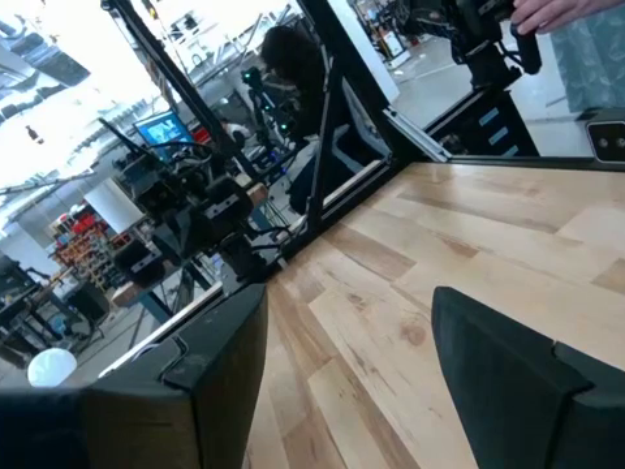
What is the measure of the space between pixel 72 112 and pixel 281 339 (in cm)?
474.9

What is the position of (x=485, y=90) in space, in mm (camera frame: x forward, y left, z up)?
(806, -333, 277)

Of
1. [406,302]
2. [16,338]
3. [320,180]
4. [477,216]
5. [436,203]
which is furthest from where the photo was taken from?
[16,338]

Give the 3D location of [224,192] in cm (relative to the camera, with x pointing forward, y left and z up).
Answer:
(57.2, 11.8, 5.7)

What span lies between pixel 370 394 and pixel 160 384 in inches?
12.94

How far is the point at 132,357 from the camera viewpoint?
794 millimetres

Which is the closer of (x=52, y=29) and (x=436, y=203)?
(x=436, y=203)

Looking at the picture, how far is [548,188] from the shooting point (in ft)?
1.460

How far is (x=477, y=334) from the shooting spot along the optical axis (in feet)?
0.270

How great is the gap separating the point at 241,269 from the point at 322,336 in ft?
1.017

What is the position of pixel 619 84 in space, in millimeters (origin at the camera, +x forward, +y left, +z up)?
(2169, -1610, 789)

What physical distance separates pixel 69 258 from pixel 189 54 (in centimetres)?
258.0

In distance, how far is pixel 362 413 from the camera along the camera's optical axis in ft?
1.131

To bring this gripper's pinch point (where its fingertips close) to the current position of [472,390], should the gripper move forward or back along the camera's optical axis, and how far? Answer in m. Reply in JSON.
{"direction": "back", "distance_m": 0.024}

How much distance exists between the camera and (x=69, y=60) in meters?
4.163

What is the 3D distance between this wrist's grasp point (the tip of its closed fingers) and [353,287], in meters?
0.429

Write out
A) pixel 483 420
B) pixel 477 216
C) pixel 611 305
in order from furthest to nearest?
pixel 477 216 → pixel 611 305 → pixel 483 420

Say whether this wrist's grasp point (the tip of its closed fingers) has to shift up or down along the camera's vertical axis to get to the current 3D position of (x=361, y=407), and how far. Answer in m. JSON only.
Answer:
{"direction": "down", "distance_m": 0.125}

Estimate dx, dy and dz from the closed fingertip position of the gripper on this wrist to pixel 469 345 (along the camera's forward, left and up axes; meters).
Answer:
(-0.024, -0.020, -0.003)

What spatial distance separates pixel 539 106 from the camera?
2776mm

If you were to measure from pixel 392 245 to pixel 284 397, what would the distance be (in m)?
0.241

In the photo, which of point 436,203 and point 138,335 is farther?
point 138,335

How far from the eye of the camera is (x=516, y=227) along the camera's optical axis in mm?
424

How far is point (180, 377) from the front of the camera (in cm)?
6.1

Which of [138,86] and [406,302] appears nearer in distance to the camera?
[406,302]

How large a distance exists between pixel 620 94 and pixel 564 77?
31.2 centimetres

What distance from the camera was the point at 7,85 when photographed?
13.584 feet
